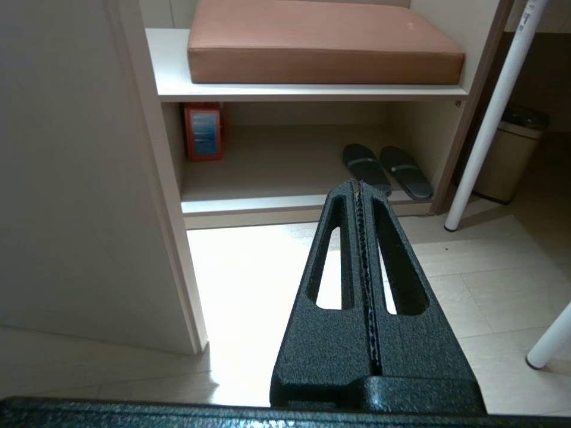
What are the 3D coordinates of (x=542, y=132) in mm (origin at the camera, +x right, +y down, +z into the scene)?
(789, -250, 1107)

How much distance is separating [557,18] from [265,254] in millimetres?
996

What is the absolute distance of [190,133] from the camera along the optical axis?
124.8cm

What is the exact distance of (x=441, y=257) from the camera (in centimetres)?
109.1

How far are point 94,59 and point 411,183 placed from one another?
0.986 m

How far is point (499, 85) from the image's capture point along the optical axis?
2.916ft

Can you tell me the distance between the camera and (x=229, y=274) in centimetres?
102.8

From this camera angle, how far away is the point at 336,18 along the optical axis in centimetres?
108.1

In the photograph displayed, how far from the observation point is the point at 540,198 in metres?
1.286

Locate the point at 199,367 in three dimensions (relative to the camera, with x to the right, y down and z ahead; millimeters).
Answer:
(-187, 337, 843)

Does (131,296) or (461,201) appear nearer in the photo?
(131,296)

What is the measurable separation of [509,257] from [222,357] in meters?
0.864

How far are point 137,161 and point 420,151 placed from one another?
98.8 centimetres

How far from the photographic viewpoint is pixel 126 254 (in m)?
0.663

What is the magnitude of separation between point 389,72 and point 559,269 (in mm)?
757

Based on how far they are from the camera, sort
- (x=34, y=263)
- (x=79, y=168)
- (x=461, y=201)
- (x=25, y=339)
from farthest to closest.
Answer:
(x=461, y=201) → (x=25, y=339) → (x=34, y=263) → (x=79, y=168)

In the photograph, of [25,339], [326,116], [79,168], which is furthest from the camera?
[326,116]

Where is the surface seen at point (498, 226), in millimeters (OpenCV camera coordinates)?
(695, 42, 1186)

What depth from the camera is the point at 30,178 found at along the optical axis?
1.934ft

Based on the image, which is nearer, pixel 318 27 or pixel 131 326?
pixel 131 326

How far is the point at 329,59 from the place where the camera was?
91.9cm

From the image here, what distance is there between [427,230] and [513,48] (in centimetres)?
56.1

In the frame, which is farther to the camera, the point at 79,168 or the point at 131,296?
the point at 131,296
